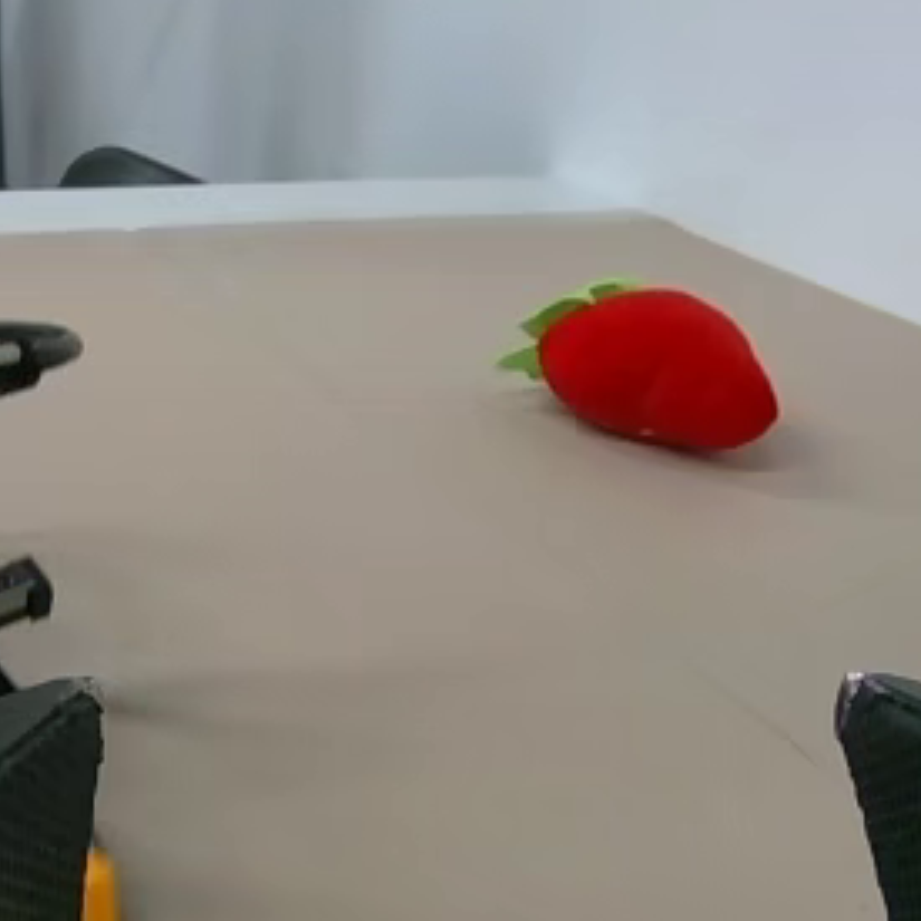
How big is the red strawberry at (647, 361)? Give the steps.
Actual size ≈ 9.3 cm
Edge pixels: (541, 337), (772, 390)
Apparent size = √((772 − 541)² + (390 − 337)²) = 237 px
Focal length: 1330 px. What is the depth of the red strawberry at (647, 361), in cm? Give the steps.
Distance from the camera = focal length × actual size ÷ apparent size = 1330 × 9.3 ÷ 237 = 52.2 cm
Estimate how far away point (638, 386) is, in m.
0.517
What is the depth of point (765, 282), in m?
0.782
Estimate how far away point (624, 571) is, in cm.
44.0
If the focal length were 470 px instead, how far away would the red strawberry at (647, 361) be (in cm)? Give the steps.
Distance from the camera = focal length × actual size ÷ apparent size = 470 × 9.3 ÷ 237 = 18.4 cm
